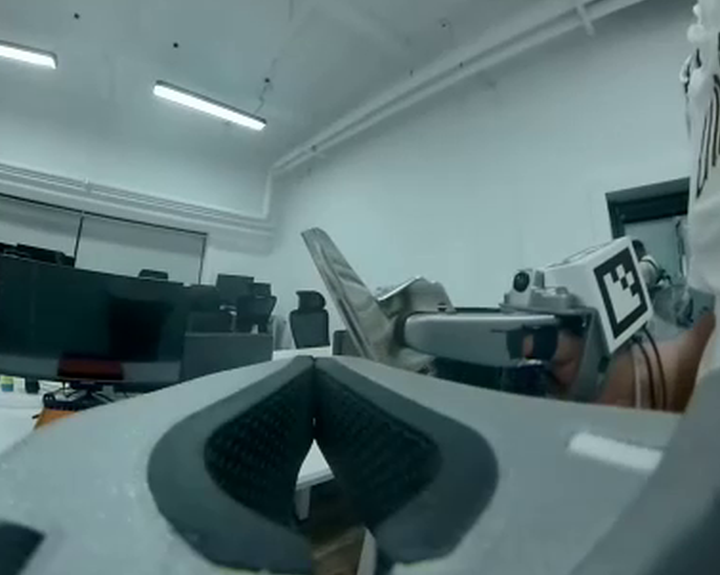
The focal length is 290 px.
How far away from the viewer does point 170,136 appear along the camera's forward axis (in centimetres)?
308.8

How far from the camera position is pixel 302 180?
12.877 ft

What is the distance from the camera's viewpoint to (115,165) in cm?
268.2

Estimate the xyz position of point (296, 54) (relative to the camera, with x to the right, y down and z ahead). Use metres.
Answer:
(-0.573, -2.318, 2.231)

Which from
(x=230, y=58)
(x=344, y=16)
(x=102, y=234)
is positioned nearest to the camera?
(x=344, y=16)

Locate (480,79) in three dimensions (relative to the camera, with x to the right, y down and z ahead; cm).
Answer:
(112.9, -173.9, 205.0)

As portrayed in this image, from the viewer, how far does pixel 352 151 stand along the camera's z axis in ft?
10.54

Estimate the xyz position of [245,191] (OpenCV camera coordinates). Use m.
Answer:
(-1.750, -1.433, 4.001)

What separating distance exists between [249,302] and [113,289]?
9.296ft

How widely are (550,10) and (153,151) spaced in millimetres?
4526

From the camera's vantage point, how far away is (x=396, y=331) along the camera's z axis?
0.21 metres

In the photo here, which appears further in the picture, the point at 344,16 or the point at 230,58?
the point at 230,58

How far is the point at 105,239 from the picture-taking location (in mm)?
2983

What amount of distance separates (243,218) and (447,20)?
3.48 metres

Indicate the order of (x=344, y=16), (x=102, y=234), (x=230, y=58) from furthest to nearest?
(x=102, y=234) → (x=230, y=58) → (x=344, y=16)

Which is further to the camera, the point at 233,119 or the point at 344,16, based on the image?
the point at 233,119

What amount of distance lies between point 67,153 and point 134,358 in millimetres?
3686

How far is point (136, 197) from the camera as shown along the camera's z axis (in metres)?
2.78

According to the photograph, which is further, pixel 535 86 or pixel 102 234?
pixel 102 234

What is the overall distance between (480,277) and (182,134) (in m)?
4.11

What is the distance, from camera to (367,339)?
19.3 cm

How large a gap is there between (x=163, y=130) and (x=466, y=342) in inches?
176.43

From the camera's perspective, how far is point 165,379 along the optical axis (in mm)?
873
